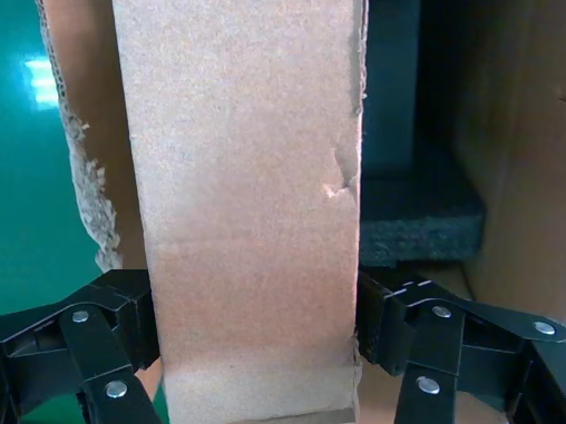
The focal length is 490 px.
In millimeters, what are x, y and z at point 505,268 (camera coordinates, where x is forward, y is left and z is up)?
(392, -168, -44)

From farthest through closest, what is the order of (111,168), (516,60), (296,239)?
(516,60) > (111,168) > (296,239)

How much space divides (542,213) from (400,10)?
0.679ft

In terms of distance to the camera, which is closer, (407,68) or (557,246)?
(557,246)

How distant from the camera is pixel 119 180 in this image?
271 mm

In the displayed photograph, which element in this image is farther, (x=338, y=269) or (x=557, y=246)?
(x=557, y=246)

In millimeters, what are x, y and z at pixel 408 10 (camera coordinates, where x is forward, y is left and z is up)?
(431, -104, 170)

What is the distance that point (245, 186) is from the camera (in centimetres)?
12.0

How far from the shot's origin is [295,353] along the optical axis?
0.136 meters

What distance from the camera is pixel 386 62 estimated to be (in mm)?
449

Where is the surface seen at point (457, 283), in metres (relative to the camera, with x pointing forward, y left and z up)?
(0.456, -0.155, -0.065)

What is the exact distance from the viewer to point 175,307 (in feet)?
0.417

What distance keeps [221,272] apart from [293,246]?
2.0 cm

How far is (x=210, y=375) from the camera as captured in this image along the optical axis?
13.4 centimetres

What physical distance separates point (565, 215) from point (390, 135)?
189 millimetres

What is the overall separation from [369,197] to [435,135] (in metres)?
0.138

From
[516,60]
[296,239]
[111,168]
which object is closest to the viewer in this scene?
[296,239]

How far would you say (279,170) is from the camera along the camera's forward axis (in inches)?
4.71

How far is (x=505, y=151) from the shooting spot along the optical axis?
0.391 metres

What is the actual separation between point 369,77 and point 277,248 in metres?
0.369

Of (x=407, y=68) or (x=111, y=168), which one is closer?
(x=111, y=168)

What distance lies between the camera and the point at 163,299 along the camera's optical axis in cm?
12.6
